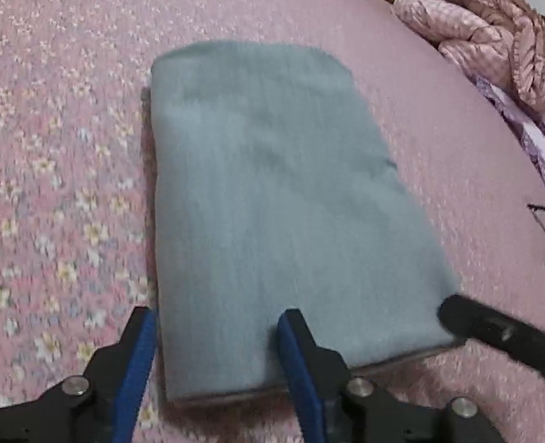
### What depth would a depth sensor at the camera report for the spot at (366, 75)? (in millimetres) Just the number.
445

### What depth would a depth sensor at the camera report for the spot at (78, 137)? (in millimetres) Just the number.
177

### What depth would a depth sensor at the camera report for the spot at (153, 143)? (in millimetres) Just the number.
200

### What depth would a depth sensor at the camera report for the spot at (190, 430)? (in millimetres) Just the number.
129

